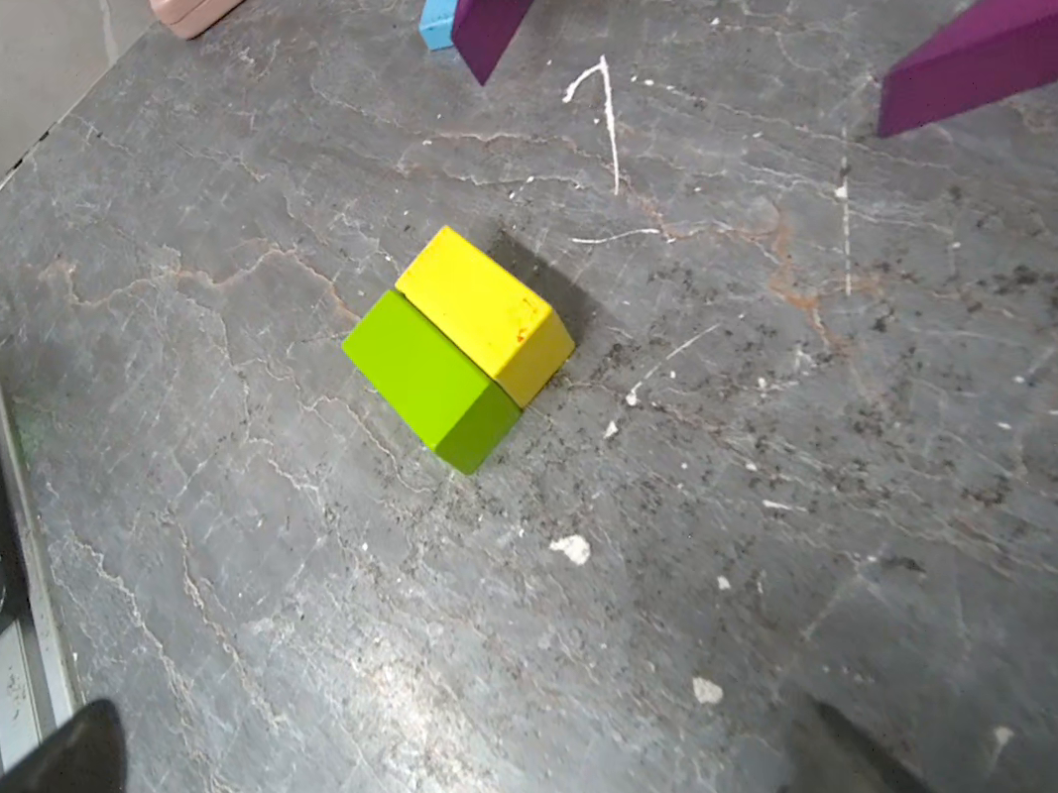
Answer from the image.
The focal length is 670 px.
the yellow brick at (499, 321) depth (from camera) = 22.8 cm
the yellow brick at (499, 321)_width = 2.9 cm
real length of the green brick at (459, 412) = 6.6 cm
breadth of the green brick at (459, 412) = 3.0 cm
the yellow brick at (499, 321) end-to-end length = 6.6 cm
